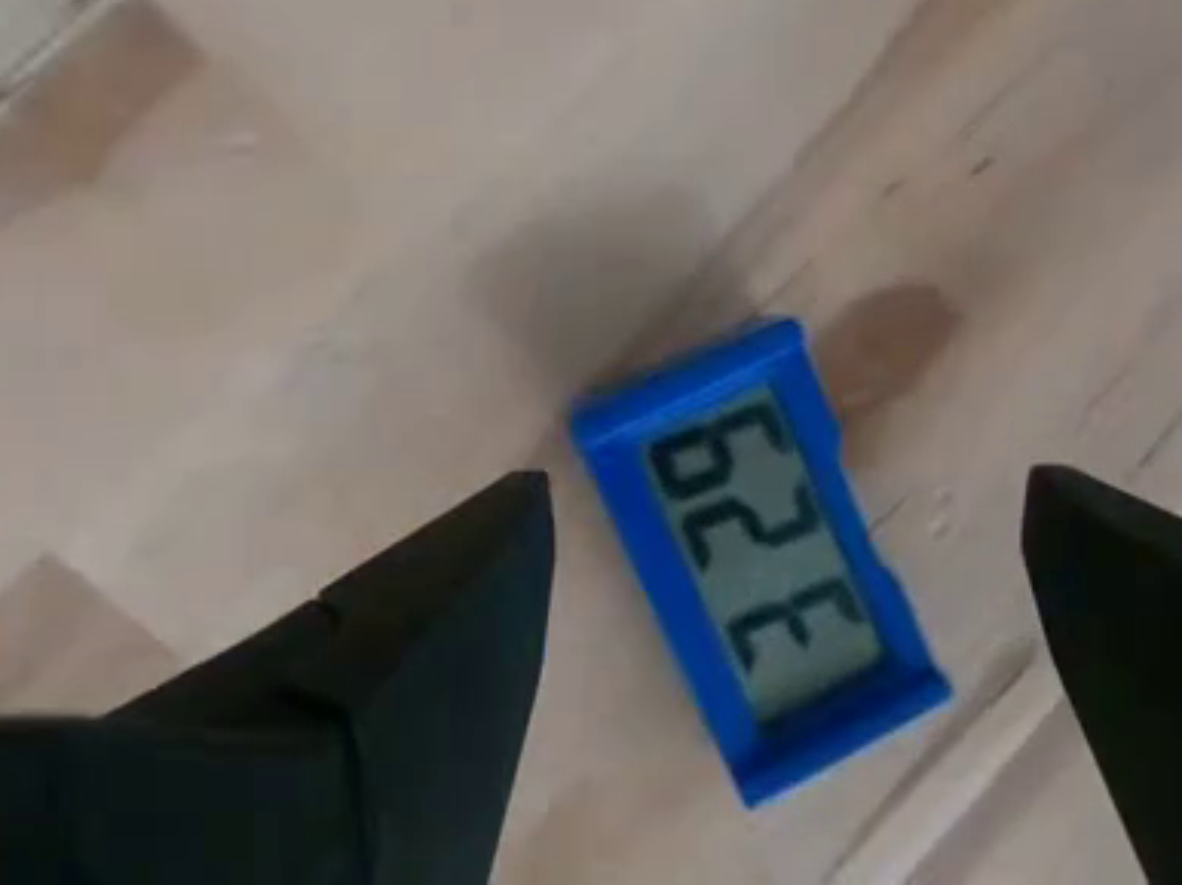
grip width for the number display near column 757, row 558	3.3 centimetres
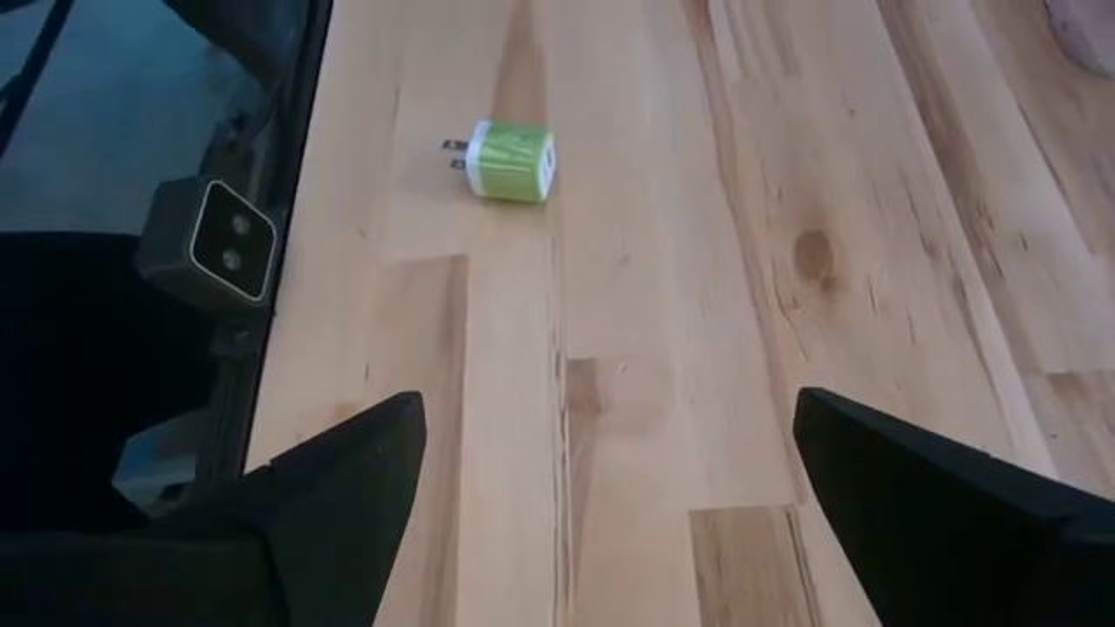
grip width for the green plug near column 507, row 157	4.2 centimetres
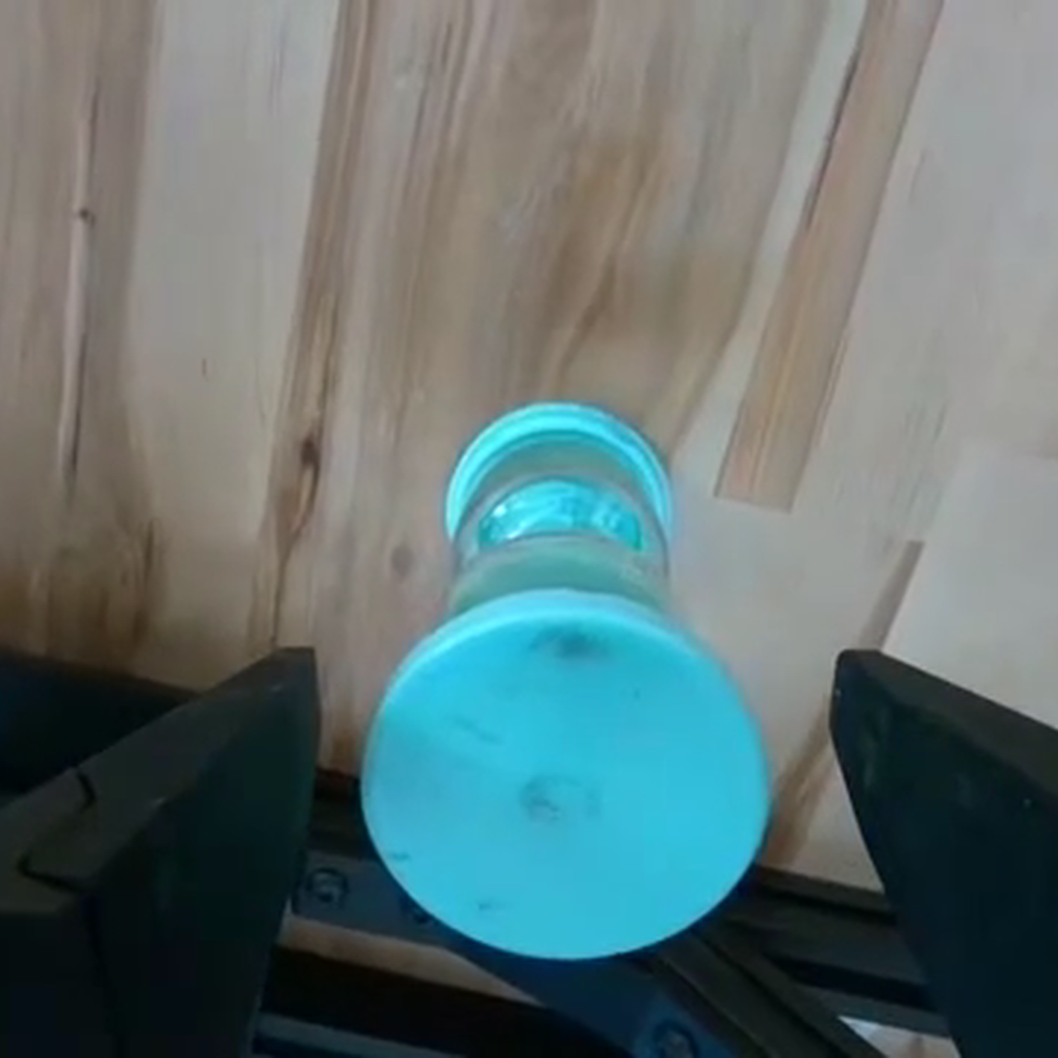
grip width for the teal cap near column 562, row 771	4.2 centimetres
